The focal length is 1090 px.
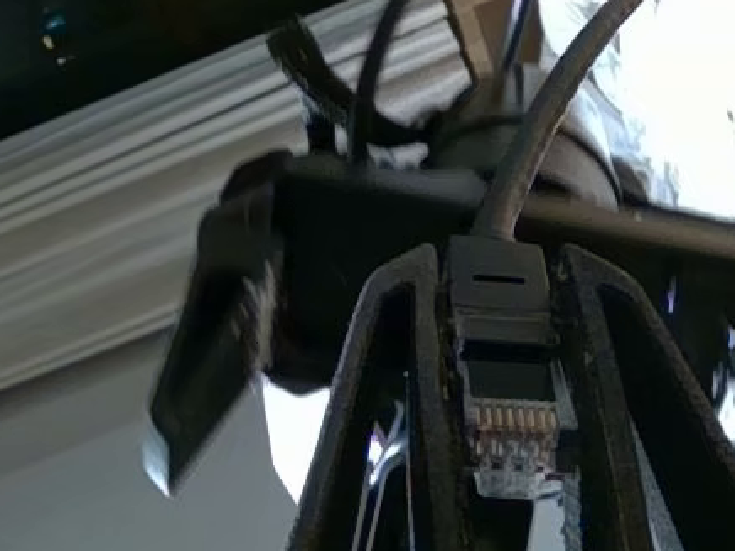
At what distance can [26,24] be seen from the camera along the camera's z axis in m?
2.559

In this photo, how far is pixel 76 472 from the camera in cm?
278.4

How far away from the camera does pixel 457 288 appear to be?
0.122 meters

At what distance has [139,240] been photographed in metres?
2.702

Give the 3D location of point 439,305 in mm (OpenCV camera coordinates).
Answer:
(8, 3, 120)

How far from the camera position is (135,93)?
2585 mm

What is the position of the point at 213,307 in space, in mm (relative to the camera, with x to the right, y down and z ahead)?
(-29, 6, 211)

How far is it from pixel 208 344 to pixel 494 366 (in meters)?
0.098

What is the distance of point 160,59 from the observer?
8.700ft

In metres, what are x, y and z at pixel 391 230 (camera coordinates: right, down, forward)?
(0.006, -0.010, 0.242)

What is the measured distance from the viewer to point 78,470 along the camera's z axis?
278.4 cm

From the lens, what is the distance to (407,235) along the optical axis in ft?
0.796

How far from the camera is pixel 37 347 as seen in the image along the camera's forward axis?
9.121 ft
